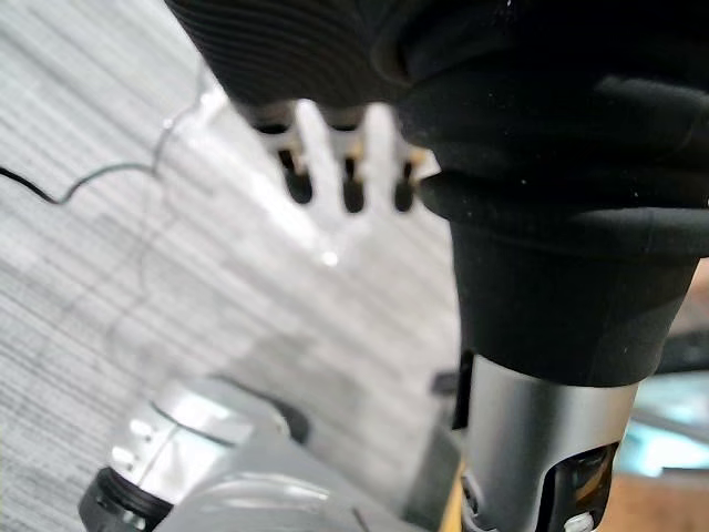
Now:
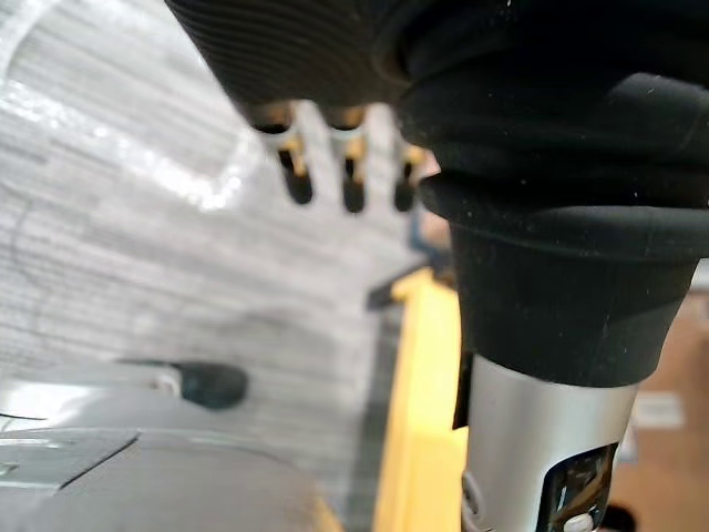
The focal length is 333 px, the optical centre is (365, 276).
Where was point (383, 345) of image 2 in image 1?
[439, 433]
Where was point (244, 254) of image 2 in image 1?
[336, 308]
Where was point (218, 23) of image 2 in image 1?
on the gripper
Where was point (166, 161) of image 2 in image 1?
[299, 216]
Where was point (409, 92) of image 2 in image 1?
on the gripper
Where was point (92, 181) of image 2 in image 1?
[241, 219]
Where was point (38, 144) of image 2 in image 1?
[212, 182]
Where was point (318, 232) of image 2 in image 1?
[402, 304]
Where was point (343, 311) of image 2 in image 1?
[408, 386]
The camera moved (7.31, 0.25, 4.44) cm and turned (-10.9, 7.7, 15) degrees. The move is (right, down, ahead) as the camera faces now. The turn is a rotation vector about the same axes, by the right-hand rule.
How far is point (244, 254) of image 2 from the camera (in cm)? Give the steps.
Match in image 1: (336, 308)
Lens distortion: small
Without the rotation = (336, 308) rotated by (10.9, -7.7, -15) degrees = (292, 258)
Parallax in x = 292 - 244 = 48 px
Pixels from centre = 292 - 365 = -73 px
Depth = (focal length * move right - pixels from centre * move ahead) / parallax = (333 * 7.31 - (-73) * 4.44) / 48 = (2434.23 - (-324.12)) / 48 = 2758.35 / 48 = 57.5 cm
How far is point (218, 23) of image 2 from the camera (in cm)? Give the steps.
Match in image 1: it moves with the camera, so can't triangulate
Depth by eye: about 6.9 cm
